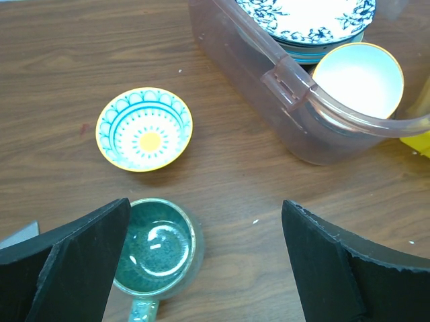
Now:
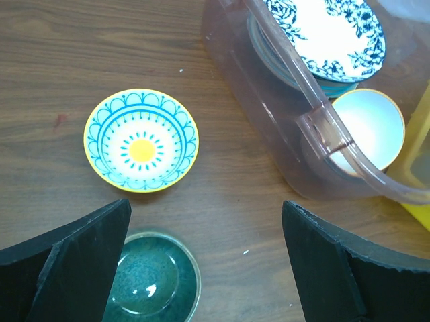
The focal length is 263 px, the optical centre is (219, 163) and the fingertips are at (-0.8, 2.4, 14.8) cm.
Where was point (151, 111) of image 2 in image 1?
[153, 107]
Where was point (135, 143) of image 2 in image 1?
[143, 137]
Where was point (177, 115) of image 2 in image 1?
[173, 105]
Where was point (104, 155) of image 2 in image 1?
[117, 148]
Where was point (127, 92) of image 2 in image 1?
[128, 93]
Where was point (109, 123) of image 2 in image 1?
[118, 122]
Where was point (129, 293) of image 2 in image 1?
[147, 262]
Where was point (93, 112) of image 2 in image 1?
[102, 113]
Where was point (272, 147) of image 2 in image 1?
[272, 122]
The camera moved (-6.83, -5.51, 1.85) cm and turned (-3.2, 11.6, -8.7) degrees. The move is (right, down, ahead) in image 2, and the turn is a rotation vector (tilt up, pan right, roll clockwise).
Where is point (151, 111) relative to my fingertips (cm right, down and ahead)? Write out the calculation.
Same point in image 1: (153, 107)
Lens distortion: small
Without the rotation = (153, 107) rotated by (3.2, -11.6, 8.7) degrees = (103, 72)
Parallax in x = 103 − 151 = -48 px
Pixels from centre = 103 − 219 = -116 px
Depth = (focal length × move right − pixels from centre × move ahead) ÷ parallax = (263 × (-6.83) − (-116) × 1.85) ÷ (-48) = (-1796.29 − (-214.6)) ÷ (-48) = -1581.69 ÷ (-48) = 33.0 cm
Right of the camera = (x − centre x) × depth ÷ focal length = (151 − 219) × 33.0 ÷ 263 = -8.5 cm
Down from the camera = (y − centre y) × depth ÷ focal length = (111 − 163) × 33.0 ÷ 263 = -6.5 cm
From the fingertips = (right, down, depth) − fingertips = (-8.5, -6.5, 33.0) − (-0.8, 2.4, 14.8) = (-7.7, -8.9, 18.2) cm
Between the fingers? no
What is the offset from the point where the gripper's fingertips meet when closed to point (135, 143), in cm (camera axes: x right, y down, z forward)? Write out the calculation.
Same point in image 1: (143, 137)
Lens distortion: small
Without the rotation = (143, 137) rotated by (3.2, -11.6, 8.7) degrees = (87, 103)
Parallax in x = 87 − 135 = -48 px
Pixels from centre = 87 − 219 = -132 px
Depth = (focal length × move right − pixels from centre × move ahead) ÷ parallax = (263 × (-6.83) − (-132) × 1.85) ÷ (-48) = (-1796.29 − (-244.2)) ÷ (-48) = -1552.09 ÷ (-48) = 32.3 cm
Right of the camera = (x − centre x) × depth ÷ focal length = (135 − 219) × 32.3 ÷ 263 = -10.3 cm
Down from the camera = (y − centre y) × depth ÷ focal length = (143 − 163) × 32.3 ÷ 263 = -2.5 cm
From the fingertips = (right, down, depth) − fingertips = (-10.3, -2.5, 32.3) − (-0.8, 2.4, 14.8) = (-9.5, -4.9, 17.5) cm
Between the fingers? no
